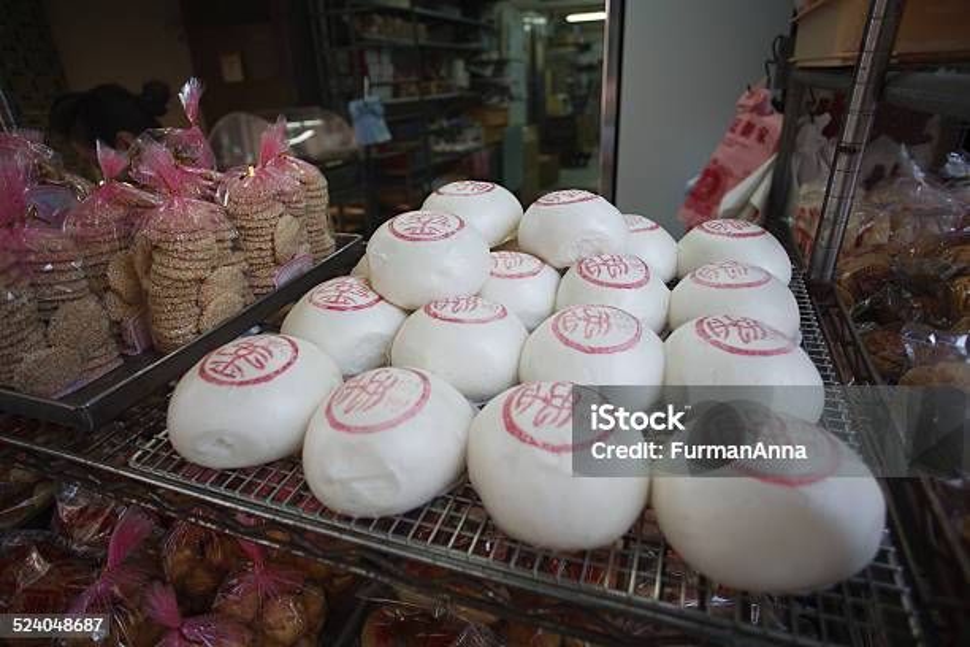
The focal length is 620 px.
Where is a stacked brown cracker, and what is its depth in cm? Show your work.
Position in the image: (263, 227)
Opposite edges: (244, 172), (281, 283)
Apparent span = √((281 − 244)² + (283 − 172)²) = 117 px
Actual span ≈ 10.8 cm
Distance from the camera = focal length × actual span ÷ apparent span = 620 × 10.8 ÷ 117 = 57.2 cm
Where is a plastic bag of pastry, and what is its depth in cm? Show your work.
Position in the image: (186, 257)
Opposite edges: (162, 146), (200, 333)
Apparent span = √((200 − 162)² + (333 − 146)²) = 191 px
Actual span ≈ 15.8 cm
Distance from the camera = focal length × actual span ÷ apparent span = 620 × 15.8 ÷ 191 = 51.3 cm
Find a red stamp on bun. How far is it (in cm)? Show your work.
Position in the image: (378, 400)
Opposite edges: (325, 416), (430, 384)
Apparent span = √((430 − 325)² + (416 − 384)²) = 110 px
Actual span ≈ 7.0 cm
Distance from the camera = focal length × actual span ÷ apparent span = 620 × 7.0 ÷ 110 = 39.5 cm
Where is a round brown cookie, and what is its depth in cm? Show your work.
Position in the image: (48, 370)
Opposite edges: (15, 382), (80, 359)
Apparent span = √((80 − 15)² + (382 − 359)²) = 69 px
Actual span ≈ 5.0 cm
Distance from the camera = focal length × actual span ÷ apparent span = 620 × 5.0 ÷ 69 = 44.9 cm
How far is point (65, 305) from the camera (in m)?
0.469
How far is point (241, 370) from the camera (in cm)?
42.1
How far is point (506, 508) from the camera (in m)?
0.359
